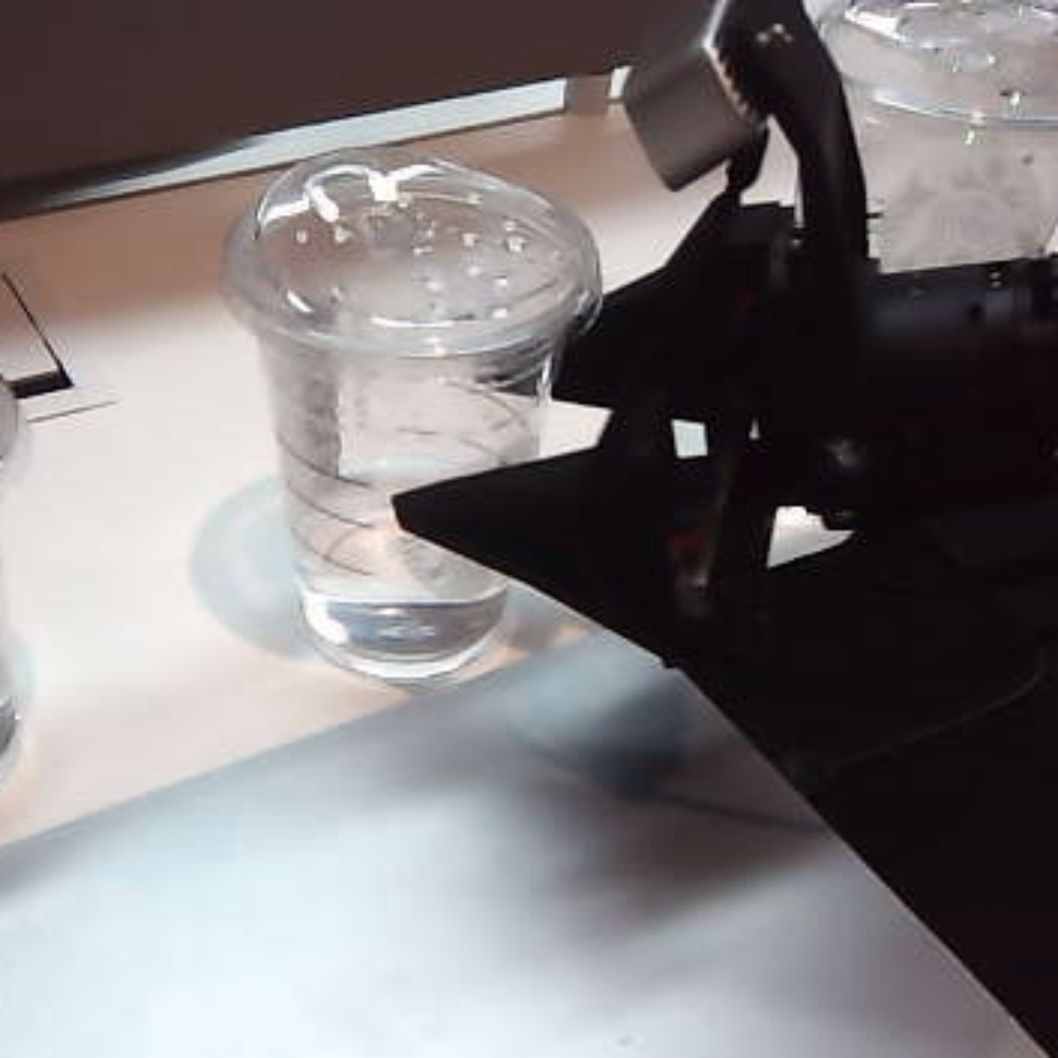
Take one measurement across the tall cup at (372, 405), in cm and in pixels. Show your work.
Physical size ~ 13.5 cm
Opposite edges: (307, 624), (445, 162)
Size in pixels = sqrt((445 - 307)**2 + (624 - 162)**2) = 482 px
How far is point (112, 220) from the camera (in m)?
0.61
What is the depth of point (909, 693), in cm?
40.7
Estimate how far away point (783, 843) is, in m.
0.35
